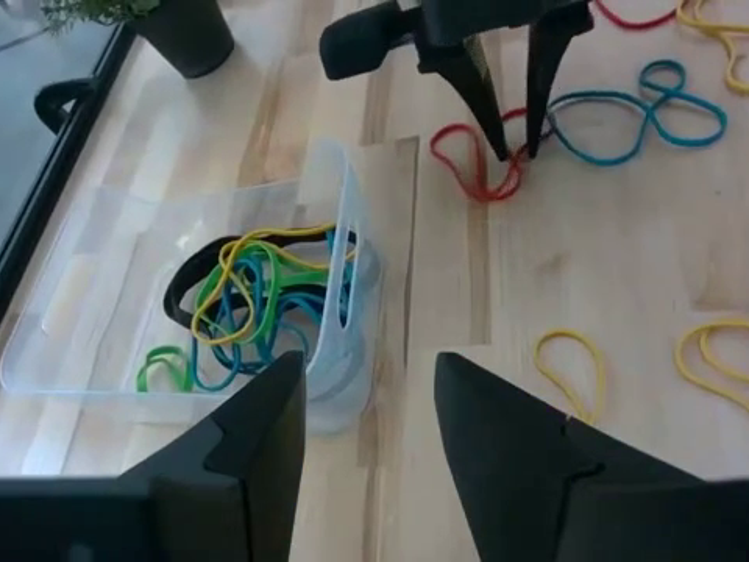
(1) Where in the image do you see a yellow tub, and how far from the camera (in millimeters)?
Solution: I can't tell, because I don't see any yellow tub.
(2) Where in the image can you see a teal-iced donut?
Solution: There isn't a teal-iced donut in this view.
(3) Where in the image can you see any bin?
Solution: (56, 352)
